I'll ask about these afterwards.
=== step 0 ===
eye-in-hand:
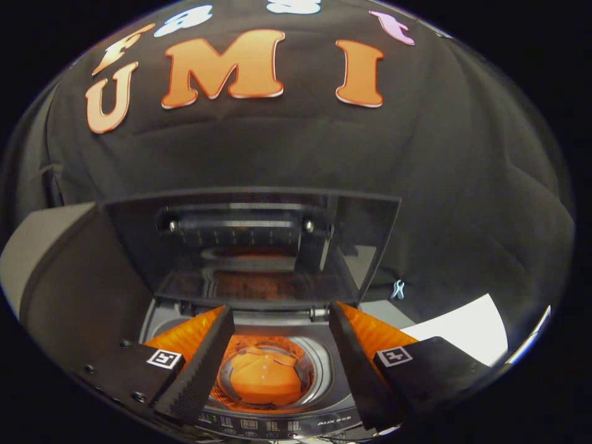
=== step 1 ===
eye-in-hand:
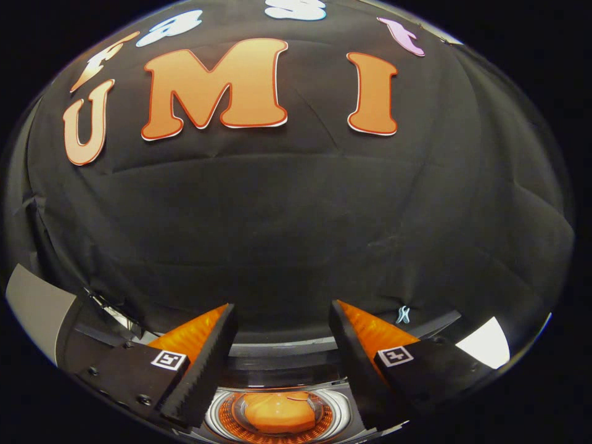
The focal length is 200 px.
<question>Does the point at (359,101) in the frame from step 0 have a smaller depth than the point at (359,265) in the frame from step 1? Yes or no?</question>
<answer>yes</answer>
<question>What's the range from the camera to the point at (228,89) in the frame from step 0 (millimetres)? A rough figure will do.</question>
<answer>428 mm</answer>
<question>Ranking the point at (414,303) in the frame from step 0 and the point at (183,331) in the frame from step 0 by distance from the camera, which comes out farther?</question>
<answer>the point at (414,303) in the frame from step 0</answer>
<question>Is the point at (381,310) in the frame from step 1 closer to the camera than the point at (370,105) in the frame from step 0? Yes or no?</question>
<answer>no</answer>
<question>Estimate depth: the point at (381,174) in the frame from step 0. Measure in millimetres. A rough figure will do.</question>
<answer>660 mm</answer>
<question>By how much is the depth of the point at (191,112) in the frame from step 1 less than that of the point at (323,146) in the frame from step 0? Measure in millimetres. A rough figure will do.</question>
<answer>222 mm</answer>
